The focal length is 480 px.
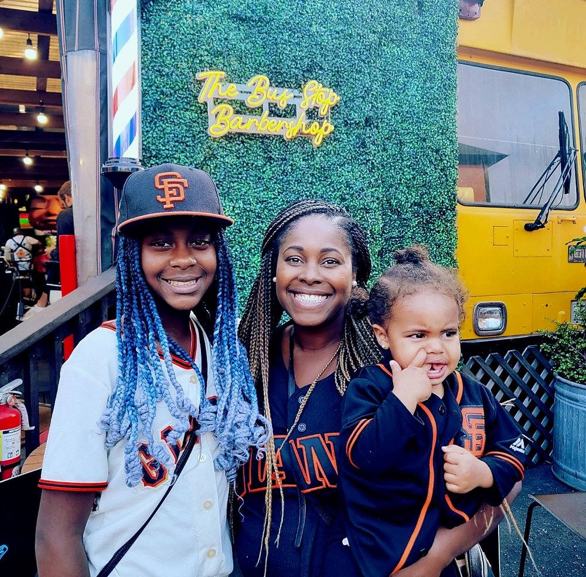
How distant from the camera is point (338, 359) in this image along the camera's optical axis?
70.7 inches

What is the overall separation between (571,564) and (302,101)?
11.9 feet

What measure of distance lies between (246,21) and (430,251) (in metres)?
2.27

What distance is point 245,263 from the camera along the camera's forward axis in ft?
12.1

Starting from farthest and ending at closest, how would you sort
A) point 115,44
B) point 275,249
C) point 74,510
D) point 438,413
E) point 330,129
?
point 330,129 → point 115,44 → point 275,249 → point 438,413 → point 74,510

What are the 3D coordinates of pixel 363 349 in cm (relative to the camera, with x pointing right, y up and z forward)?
(27, -23, 182)

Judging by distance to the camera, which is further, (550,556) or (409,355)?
(550,556)

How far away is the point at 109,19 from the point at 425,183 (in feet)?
8.63

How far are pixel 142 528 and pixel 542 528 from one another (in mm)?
3119

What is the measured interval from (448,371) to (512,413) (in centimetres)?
320

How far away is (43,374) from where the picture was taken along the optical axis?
4.45m

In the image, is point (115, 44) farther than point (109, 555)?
Yes

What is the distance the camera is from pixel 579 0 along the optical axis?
4.35m

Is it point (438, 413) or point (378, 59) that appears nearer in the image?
point (438, 413)

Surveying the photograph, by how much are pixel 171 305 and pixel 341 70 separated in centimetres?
296

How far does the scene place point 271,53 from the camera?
3.56 m

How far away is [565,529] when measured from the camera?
11.0ft

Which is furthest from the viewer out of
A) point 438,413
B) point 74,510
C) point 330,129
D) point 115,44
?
point 330,129

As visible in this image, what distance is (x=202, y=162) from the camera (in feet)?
11.4

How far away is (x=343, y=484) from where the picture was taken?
1.52m

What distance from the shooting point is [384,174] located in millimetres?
3984

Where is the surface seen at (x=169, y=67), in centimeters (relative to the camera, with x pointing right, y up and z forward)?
(-86, 153, 333)

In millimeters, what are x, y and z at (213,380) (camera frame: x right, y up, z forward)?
(-265, -306, 1594)
